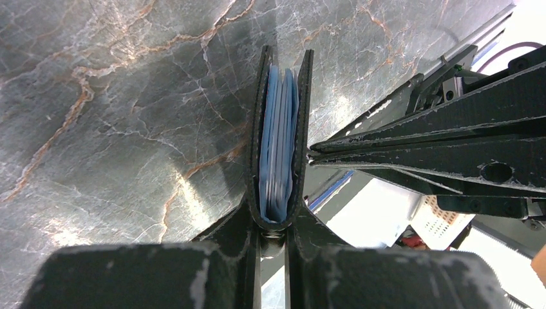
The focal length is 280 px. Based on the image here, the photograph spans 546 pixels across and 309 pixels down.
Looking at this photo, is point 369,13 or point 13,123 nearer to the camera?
point 13,123

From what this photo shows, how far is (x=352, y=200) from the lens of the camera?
34.7 cm

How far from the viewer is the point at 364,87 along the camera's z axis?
0.238 m

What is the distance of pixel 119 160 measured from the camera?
0.115 m

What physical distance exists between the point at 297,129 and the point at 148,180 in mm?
77

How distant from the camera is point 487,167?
0.108m

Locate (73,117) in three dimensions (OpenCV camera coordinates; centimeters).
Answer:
(-7.1, -1.3, 9.6)

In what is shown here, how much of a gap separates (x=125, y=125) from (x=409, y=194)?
61.7 cm

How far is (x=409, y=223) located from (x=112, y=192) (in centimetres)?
85.8

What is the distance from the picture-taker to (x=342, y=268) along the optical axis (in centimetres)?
3.3

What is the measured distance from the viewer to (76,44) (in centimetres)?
8.8

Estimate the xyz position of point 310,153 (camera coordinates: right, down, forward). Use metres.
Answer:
(0.017, -0.001, 0.150)

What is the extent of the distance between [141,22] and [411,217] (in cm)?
84.9

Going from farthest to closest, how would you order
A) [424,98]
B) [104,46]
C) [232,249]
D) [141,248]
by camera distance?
[424,98], [104,46], [232,249], [141,248]

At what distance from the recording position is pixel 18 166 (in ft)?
0.300

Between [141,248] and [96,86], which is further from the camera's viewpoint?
[96,86]

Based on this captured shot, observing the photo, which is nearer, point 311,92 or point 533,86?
point 533,86

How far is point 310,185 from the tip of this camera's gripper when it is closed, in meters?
0.104

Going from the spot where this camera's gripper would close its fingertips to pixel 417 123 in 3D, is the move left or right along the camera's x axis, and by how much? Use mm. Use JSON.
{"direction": "right", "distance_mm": 64}

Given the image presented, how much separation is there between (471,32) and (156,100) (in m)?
0.461

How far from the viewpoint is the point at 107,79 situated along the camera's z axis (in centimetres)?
9.8

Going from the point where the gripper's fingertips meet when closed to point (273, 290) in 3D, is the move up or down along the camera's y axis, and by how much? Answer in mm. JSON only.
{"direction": "down", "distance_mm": 125}

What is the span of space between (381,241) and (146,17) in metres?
0.656

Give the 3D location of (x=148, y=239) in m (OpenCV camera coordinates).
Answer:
(-0.068, 0.044, 0.145)

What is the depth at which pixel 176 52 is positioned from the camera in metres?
0.111

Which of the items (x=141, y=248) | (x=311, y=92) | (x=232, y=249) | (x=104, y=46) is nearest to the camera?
(x=141, y=248)

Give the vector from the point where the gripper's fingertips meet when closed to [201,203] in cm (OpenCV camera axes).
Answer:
(-4.2, 0.9, 1.2)
